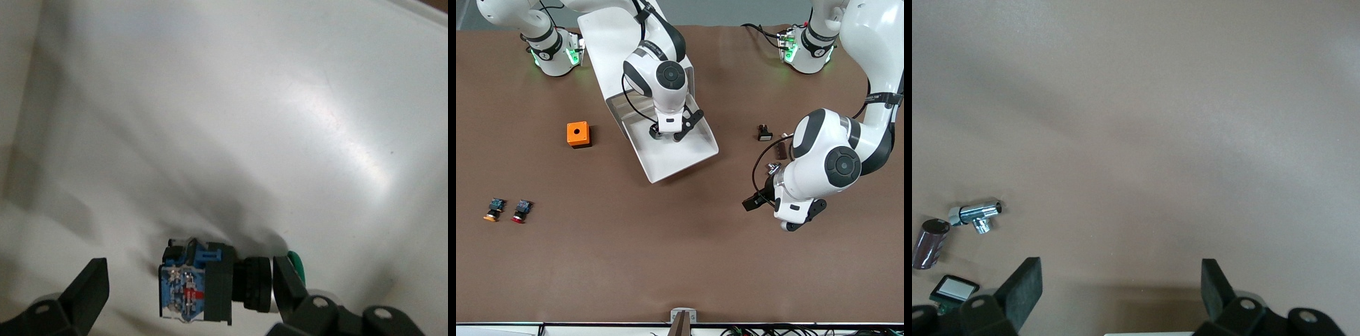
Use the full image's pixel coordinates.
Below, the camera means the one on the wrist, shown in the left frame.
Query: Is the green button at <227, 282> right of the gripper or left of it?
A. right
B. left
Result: A
